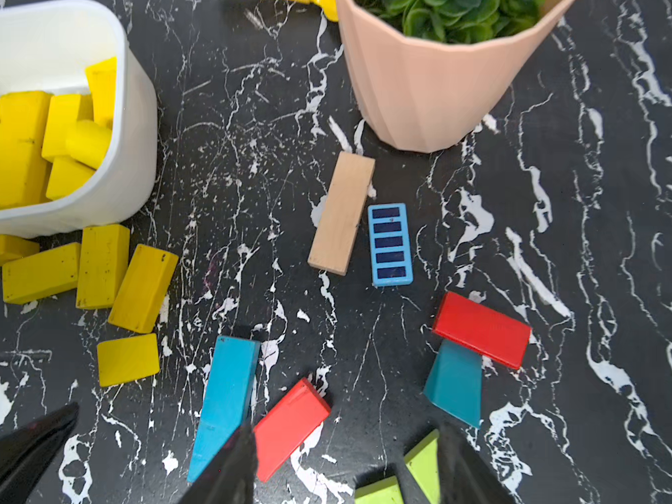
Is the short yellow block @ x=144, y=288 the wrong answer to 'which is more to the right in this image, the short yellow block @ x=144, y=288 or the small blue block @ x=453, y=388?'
yes
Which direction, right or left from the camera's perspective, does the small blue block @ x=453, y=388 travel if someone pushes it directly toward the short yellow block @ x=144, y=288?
left
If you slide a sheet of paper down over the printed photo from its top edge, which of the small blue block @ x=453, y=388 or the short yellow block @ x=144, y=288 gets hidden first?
the short yellow block
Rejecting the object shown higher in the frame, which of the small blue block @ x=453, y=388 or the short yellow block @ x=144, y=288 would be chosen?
the small blue block
